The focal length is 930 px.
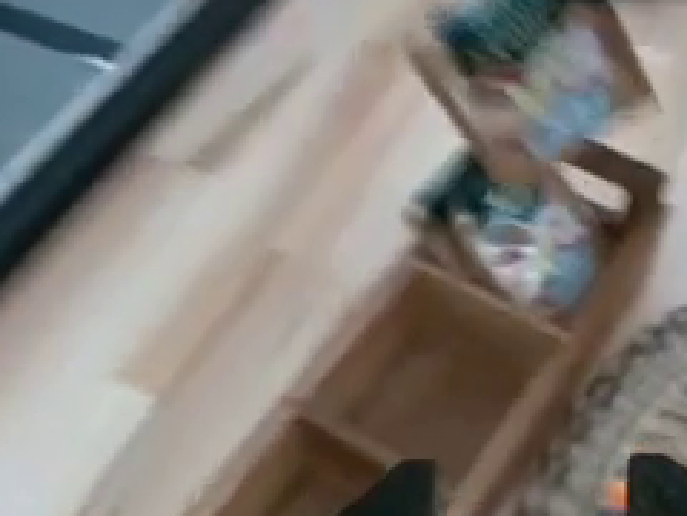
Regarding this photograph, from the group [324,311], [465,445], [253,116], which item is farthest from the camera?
[253,116]

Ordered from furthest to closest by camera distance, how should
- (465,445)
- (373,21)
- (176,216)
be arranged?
(373,21), (176,216), (465,445)

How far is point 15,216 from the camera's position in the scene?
43.7 centimetres

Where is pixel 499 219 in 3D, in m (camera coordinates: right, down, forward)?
(0.060, -0.015, 0.355)

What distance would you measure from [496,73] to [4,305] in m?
0.245

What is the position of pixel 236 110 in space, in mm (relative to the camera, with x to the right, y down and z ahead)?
(-54, -75, 501)

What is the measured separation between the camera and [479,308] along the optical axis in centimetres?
35.1

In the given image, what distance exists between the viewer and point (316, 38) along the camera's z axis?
536 mm

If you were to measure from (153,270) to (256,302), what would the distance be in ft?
0.168

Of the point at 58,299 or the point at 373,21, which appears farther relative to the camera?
the point at 373,21

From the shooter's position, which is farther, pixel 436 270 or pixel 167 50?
pixel 167 50

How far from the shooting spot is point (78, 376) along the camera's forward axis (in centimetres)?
39.7

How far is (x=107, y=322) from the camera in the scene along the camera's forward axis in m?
0.414

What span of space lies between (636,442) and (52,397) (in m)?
0.237

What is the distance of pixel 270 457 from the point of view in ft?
1.038

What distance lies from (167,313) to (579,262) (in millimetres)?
179

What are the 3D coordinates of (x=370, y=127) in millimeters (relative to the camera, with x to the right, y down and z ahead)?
(15, -66, 488)

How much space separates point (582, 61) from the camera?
0.307 metres

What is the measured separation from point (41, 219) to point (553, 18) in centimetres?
25.7

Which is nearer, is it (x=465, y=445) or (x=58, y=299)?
(x=465, y=445)

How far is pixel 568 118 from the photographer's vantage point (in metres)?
0.311

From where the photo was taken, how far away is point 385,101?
0.499m

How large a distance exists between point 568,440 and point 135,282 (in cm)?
20.3
